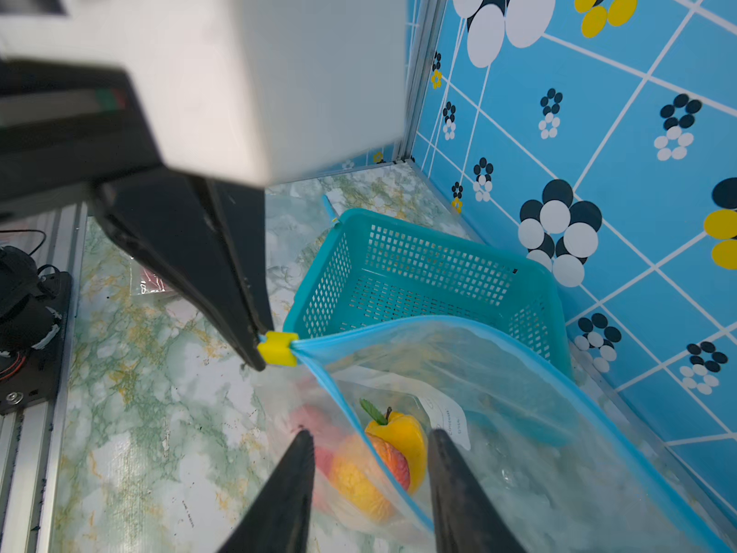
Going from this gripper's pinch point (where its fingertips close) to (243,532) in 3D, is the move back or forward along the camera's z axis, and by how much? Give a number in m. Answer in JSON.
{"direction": "back", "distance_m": 0.039}

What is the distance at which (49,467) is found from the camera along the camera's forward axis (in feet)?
1.123

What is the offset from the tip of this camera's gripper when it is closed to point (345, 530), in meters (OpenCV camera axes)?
(-0.025, 0.218, 0.256)

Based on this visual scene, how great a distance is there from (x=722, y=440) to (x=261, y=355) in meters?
0.600

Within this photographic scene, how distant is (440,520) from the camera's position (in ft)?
0.269

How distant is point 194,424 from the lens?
0.390m

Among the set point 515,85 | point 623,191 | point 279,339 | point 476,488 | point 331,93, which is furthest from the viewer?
point 515,85

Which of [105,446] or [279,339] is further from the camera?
[105,446]

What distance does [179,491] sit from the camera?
348 mm

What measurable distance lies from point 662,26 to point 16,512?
848mm

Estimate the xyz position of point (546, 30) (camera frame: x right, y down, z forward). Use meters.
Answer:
(0.259, -0.335, 0.448)

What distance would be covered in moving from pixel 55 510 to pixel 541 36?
823 millimetres

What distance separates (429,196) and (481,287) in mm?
312

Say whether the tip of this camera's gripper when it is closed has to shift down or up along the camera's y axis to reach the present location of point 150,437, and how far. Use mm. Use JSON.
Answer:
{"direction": "down", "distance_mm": 134}

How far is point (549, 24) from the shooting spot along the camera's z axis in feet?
1.455

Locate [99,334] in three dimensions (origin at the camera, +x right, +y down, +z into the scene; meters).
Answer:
(-0.387, 0.078, 0.438)

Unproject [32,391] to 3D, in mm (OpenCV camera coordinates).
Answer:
(-413, 131, 374)

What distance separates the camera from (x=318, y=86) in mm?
40

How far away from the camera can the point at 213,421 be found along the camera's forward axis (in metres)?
0.396

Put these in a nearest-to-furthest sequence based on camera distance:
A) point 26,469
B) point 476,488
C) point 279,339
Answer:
1. point 476,488
2. point 279,339
3. point 26,469

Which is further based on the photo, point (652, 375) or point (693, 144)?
point (652, 375)

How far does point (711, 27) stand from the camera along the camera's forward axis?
317 mm

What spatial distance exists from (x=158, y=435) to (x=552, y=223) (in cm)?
64.5

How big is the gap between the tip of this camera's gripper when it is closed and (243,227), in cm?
8.0

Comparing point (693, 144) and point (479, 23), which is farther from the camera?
point (479, 23)

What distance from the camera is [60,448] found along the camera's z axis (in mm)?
354

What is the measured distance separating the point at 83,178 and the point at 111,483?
420 mm
